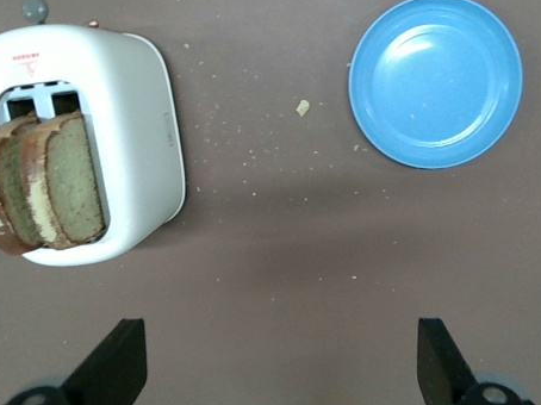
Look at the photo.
Q: Rotate the picture 90 degrees clockwise: which edge, top or bottom, is the slice seen at x=55, y=155 now closer to?
A: top
Q: Nudging the toaster seen at x=50, y=70 sideways with fingers on its right side in the camera's view: away from the gripper or toward the gripper?
A: away from the gripper
